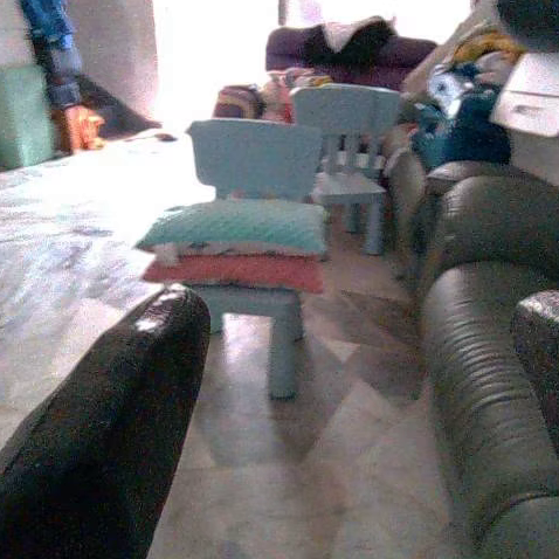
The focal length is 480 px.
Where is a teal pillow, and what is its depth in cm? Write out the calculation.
Position in the image: (243, 226)
Edge pixels: (151, 227), (324, 227)
Apparent span = 324 - 151 = 173 px
True span ≈ 40.9 cm
Depth = focal length × true span / apparent span = 480 × 40.9 / 173 = 113.5 cm
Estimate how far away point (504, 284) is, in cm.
94.1
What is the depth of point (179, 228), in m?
1.112
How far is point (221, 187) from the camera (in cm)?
131.1
